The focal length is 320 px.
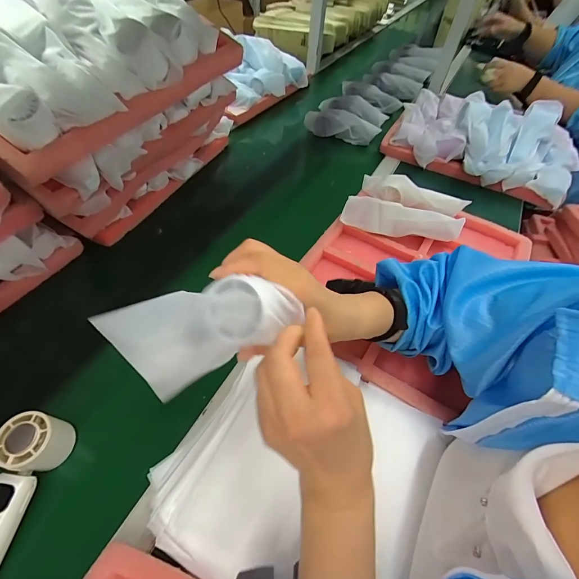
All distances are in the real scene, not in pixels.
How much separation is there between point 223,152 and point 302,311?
69.7cm

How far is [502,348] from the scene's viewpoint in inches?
11.43

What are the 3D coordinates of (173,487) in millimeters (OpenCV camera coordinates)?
(-117, 200, 322)

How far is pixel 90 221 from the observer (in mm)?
537

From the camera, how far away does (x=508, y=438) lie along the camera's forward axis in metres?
0.252

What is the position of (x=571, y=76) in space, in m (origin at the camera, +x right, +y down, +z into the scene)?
(0.958, -0.725, 1.082)

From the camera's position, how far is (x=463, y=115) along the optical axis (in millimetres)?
762

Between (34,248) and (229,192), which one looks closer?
(34,248)

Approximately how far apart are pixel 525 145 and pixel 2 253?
1.022 metres

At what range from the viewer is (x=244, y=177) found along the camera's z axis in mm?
880

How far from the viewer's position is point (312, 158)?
2.947 ft

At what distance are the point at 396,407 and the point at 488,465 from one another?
0.126 m

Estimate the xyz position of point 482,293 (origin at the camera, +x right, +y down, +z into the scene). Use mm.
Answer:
(211, 5, 347)

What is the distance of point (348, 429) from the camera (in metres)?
0.199

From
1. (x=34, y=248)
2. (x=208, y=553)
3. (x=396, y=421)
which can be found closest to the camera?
(x=208, y=553)

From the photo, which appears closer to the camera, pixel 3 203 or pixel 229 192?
pixel 3 203

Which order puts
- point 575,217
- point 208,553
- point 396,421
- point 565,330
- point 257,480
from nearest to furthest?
point 565,330 → point 208,553 → point 257,480 → point 396,421 → point 575,217

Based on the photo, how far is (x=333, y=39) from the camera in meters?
1.207

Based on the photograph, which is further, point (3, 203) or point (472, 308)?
point (3, 203)

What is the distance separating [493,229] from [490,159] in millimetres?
205

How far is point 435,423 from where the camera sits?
0.384 meters

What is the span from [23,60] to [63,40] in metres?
0.078

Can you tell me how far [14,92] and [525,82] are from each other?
1.320m
